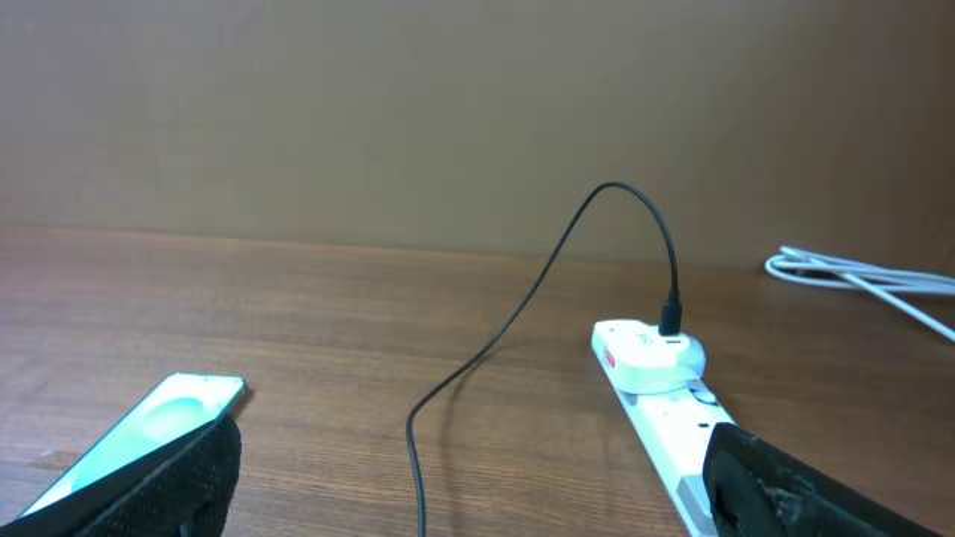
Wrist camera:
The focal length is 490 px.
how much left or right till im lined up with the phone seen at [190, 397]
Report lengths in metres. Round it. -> left by 0.22
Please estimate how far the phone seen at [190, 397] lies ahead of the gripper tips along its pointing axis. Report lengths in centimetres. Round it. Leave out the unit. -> 22
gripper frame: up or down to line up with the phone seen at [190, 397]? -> down
